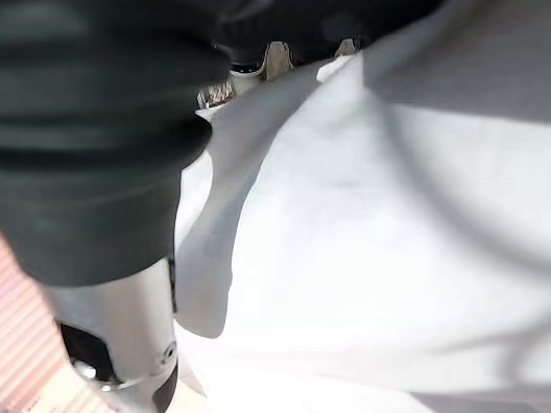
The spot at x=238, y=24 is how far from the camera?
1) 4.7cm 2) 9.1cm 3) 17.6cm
2)
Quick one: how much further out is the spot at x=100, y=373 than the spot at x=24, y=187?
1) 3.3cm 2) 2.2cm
1)
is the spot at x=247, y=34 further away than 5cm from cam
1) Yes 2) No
1)
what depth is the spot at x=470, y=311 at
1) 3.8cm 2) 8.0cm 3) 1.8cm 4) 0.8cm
2)
